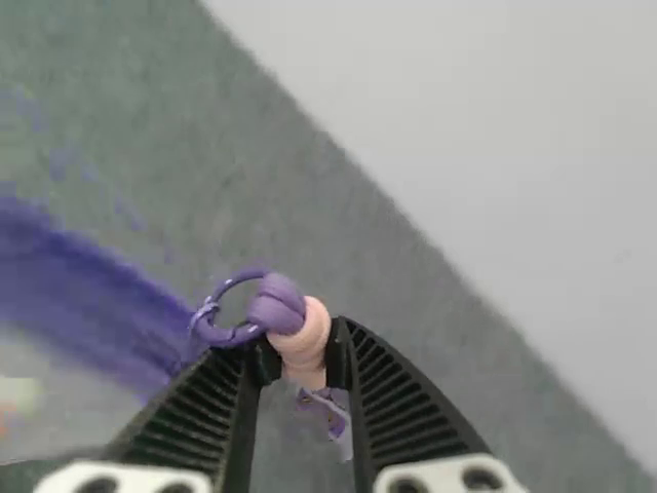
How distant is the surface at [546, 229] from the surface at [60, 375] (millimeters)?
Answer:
Roughly 382 millimeters.
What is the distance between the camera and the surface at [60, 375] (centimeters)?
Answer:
Roughly 25.7 centimeters.
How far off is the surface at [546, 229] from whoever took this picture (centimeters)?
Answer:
Roughly 41.2 centimeters.
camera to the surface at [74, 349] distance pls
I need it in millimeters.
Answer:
Roughly 267 millimeters.
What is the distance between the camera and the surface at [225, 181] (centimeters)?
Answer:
Roughly 37.3 centimeters.
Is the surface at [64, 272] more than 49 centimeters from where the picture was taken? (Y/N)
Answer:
N.
